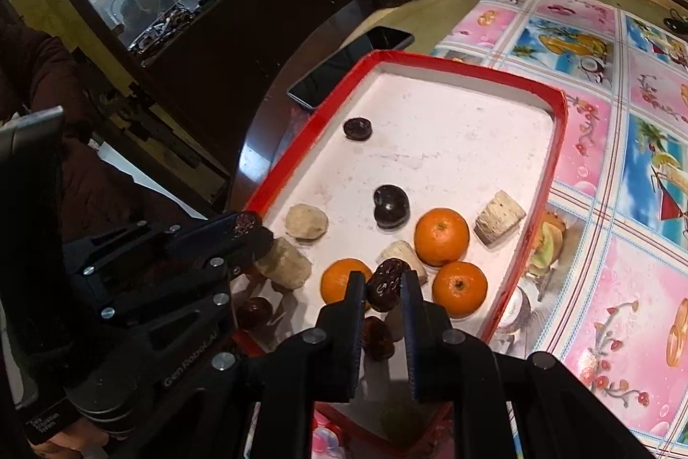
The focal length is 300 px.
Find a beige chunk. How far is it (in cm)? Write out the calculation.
Position in the image: (502, 213)
Edges: (485, 206), (508, 231)
Size in the image = √((508 - 485)² + (231 - 206)²) = 34 px
Physical size ≈ 2.1 cm
Depth = focal length · physical size / size in the image = 300 · 2.1 / 34 = 18.5 cm
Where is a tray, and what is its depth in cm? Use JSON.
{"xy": [459, 133], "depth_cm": 24.2}
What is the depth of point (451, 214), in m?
0.180
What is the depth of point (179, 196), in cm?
111.4
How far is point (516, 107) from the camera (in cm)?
24.0
